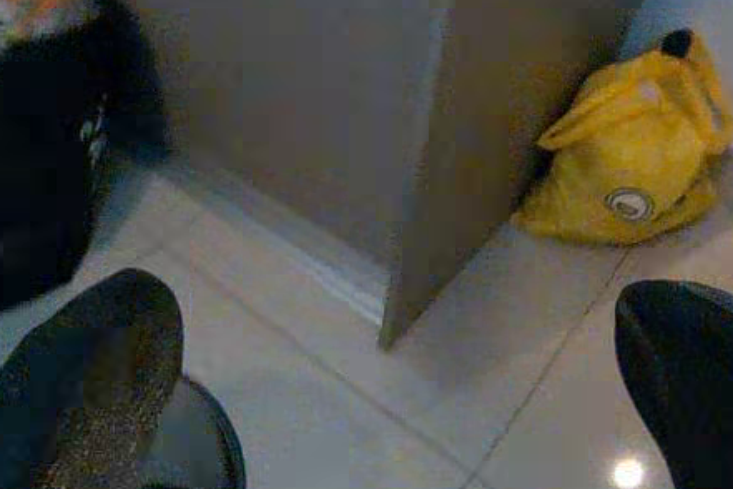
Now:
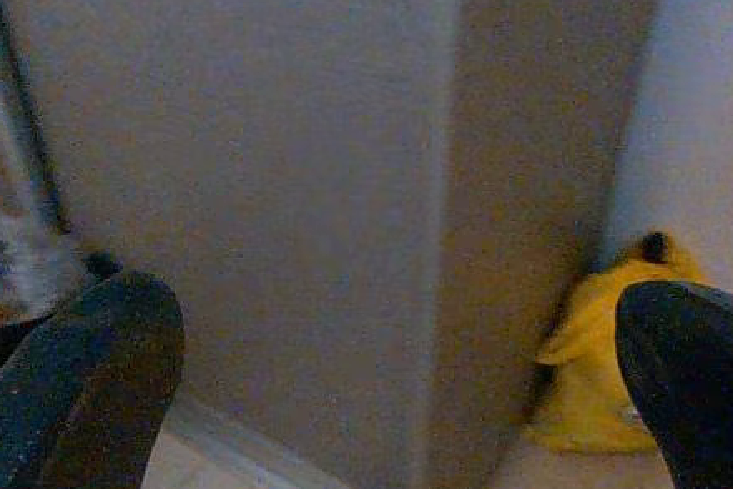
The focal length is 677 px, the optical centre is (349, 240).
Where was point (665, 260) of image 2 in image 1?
[684, 54]
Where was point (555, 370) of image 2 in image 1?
[556, 155]
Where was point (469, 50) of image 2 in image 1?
out of view
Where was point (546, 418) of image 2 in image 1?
[536, 203]
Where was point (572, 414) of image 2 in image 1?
[562, 201]
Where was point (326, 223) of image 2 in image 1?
out of view
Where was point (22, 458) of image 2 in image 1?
on the gripper
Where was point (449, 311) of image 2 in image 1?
[473, 51]
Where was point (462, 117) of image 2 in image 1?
out of view
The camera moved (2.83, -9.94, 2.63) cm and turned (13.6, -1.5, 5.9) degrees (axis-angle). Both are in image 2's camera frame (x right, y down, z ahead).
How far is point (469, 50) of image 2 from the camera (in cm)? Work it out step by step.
Match in image 1: out of view, so can't triangulate
Estimated depth ≈ 49.1 cm
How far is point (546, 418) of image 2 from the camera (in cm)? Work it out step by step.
Match in image 1: (536, 203)
Lens distortion: small
Corrected for the turn = (536, 203) rotated by (-13.6, 1.5, -5.9) degrees = (561, 345)
Shift in y = 345 - 418 = -73 px
Pixels from centre = 345 - 240 = 105 px
Depth = (focal length * move down - pixels from centre * move ahead) / shift = (677 * (-9.94) - 105 * 2.63) / (-73) = (-6729.38 - 276.15) / (-73) = -7005.53 / (-73) = 96.0 cm
